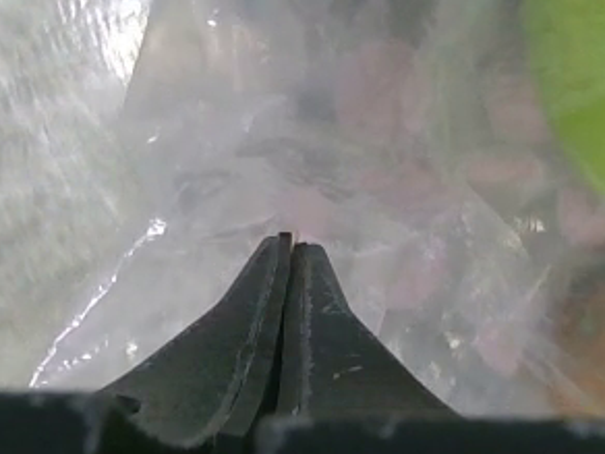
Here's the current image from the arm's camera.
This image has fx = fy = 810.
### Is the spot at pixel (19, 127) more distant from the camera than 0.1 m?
yes

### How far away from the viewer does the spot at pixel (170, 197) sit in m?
0.233

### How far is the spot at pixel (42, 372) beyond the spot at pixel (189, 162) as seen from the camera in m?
0.042

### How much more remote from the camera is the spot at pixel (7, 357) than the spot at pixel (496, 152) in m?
0.041

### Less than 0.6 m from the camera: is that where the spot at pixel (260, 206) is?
yes

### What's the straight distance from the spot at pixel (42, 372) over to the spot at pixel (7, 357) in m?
0.012

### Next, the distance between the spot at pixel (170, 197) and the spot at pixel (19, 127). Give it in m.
0.045

